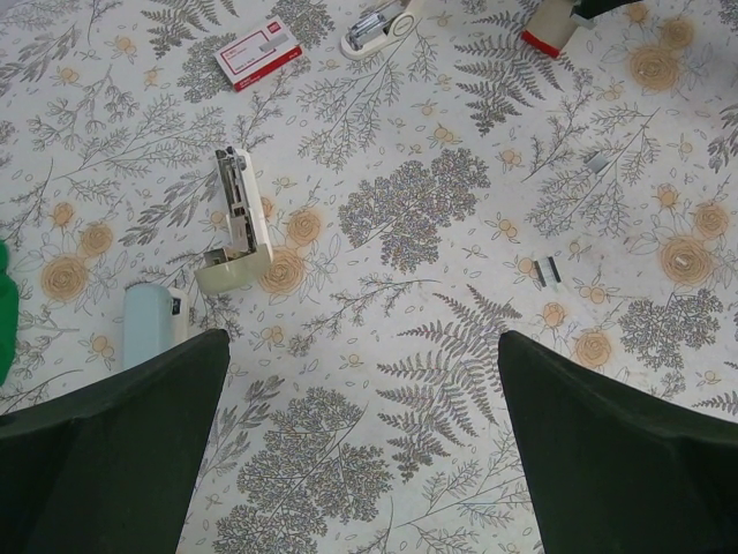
Input: Say the depth of the spot at pixel [435, 377].
Output: 34.7 cm.
Input: How far off is the spot at pixel [525, 420] from whoever took this picture?
Output: 12.5 cm.
Input: What's the distance to the spot at pixel [269, 438] from the camera position?
Output: 34.3 cm.
